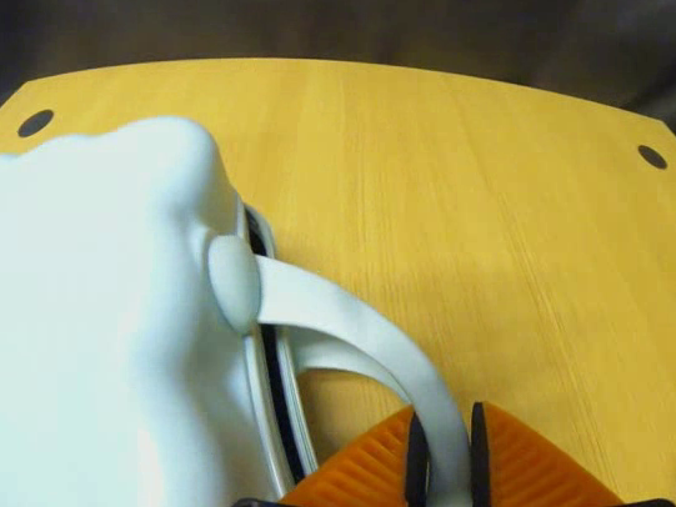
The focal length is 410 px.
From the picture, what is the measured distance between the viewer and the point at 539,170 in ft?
1.275

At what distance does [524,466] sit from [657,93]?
0.759 meters

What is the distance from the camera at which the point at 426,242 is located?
0.314 m

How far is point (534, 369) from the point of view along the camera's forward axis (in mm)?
246

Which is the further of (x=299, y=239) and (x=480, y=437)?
(x=299, y=239)

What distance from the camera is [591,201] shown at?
36.4cm

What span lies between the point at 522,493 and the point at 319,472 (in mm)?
59

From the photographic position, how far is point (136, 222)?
138 millimetres

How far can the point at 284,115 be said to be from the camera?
0.415 meters

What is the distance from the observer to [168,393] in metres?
0.120

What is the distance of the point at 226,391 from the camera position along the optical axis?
14.1 centimetres

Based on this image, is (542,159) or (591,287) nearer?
(591,287)

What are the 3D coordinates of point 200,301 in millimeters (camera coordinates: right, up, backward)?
(-50, -19, -138)

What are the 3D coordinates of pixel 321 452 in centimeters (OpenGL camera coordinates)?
(-1.8, -13.3, -21.2)

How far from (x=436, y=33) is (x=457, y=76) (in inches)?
3.52

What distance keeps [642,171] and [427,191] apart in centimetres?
33.7

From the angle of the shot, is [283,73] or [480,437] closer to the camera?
[480,437]
